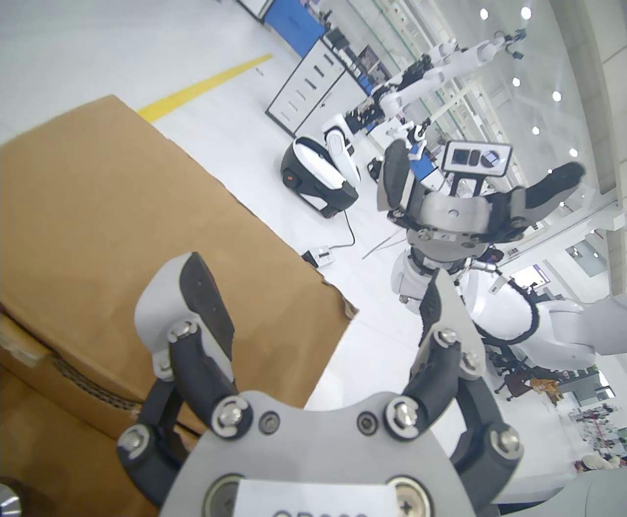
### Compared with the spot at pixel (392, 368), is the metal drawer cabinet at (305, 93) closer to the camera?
no

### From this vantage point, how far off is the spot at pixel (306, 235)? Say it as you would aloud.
six feet

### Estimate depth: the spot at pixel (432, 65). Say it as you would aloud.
five feet

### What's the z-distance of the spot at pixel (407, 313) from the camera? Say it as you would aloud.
seven feet

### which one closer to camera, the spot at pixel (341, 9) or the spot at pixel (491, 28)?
the spot at pixel (491, 28)

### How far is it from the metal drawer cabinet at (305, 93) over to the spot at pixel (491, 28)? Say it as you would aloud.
twenty-one feet

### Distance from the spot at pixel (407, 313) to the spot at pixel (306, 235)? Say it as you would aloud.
four feet

